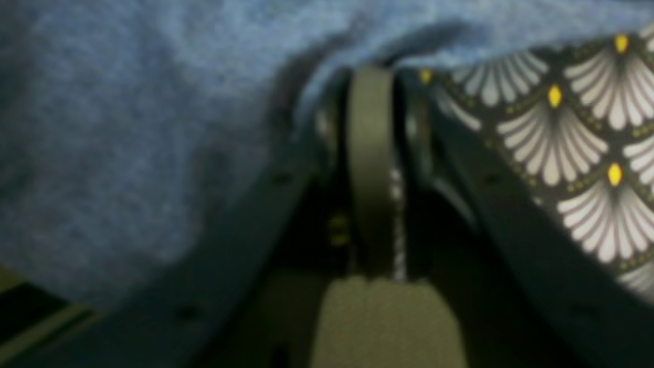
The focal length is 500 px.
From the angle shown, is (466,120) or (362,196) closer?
(362,196)

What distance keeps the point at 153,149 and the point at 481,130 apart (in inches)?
3.59

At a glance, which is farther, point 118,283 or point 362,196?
point 118,283

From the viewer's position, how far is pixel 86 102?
141 mm

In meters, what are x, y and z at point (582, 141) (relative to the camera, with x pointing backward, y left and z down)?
(-0.140, -0.076, -0.012)

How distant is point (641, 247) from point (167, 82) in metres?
0.144

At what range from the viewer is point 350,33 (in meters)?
0.133

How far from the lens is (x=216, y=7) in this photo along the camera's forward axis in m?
0.136

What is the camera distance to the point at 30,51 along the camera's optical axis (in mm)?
141

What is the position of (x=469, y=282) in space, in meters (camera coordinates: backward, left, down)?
(-0.079, -0.023, 0.015)

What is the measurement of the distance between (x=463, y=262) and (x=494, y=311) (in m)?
0.012

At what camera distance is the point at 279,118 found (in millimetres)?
135

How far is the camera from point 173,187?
14.0cm

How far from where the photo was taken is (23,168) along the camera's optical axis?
144 mm

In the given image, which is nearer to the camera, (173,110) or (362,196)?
(362,196)

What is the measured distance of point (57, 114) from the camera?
142 millimetres

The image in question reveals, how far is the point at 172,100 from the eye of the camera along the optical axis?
138mm

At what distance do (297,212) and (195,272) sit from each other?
18mm

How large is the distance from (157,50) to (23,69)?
3.6 cm

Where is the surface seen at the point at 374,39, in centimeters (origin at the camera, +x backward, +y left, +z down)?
(-13.1, -1.3, -3.9)

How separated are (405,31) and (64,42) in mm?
91
